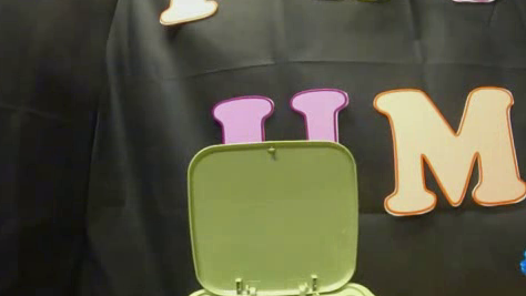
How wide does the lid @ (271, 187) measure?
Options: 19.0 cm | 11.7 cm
19.0 cm
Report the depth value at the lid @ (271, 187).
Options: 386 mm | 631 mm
386 mm
